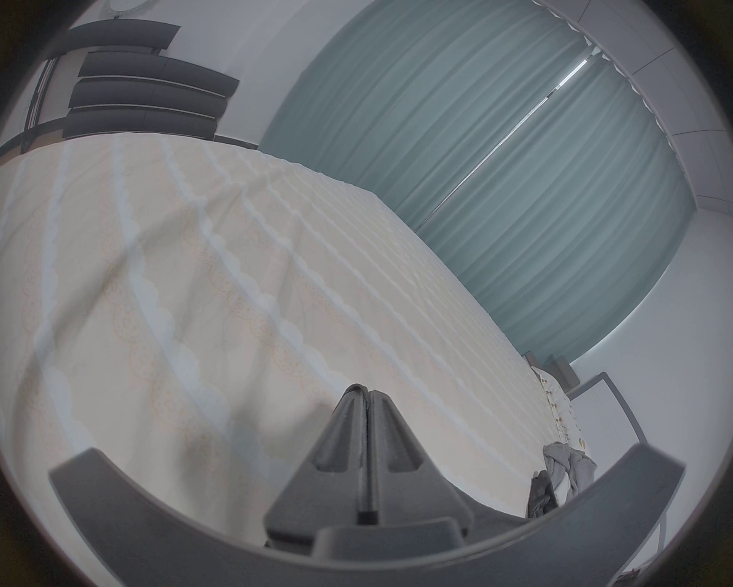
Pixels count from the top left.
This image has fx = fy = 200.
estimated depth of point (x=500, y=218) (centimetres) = 106.5
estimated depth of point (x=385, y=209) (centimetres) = 86.7
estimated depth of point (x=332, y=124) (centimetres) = 122.9
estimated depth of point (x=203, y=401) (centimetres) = 8.0
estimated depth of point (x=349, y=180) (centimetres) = 133.9
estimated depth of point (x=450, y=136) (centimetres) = 100.3
